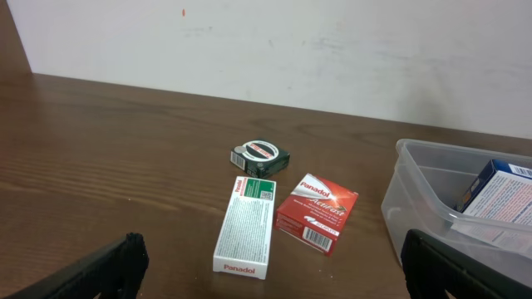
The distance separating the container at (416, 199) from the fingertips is 0.22 m.
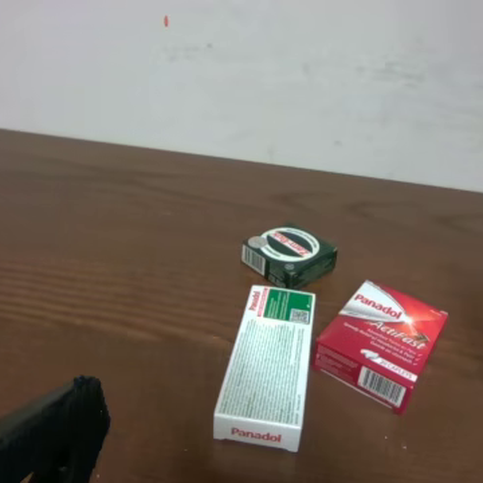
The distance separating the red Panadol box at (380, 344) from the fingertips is 0.21 m.
